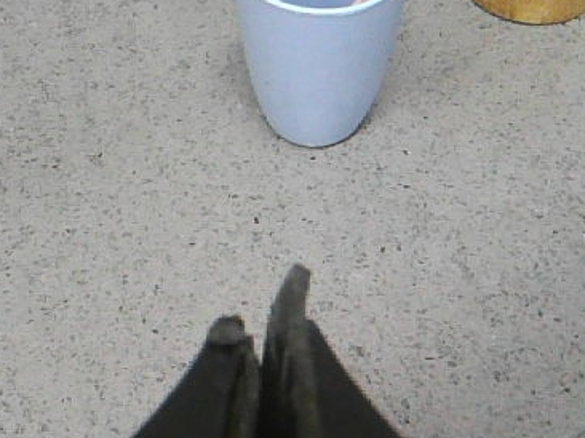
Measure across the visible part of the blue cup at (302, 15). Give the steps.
Physical size ~ 7.1 cm
Endpoints: (237, 7), (399, 28)
Size in the image = sqrt((399 - 237)**2 + (28 - 7)**2) = 163 px
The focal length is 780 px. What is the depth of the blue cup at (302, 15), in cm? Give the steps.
Depth = focal length * physical size / size in the image = 780 * 7.1 / 163 = 34.0 cm
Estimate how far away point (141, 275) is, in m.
0.365
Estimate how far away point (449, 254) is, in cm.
36.8
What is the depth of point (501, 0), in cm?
44.6
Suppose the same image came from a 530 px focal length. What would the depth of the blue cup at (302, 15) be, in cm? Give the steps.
Depth = focal length * physical size / size in the image = 530 * 7.1 / 163 = 23.1 cm
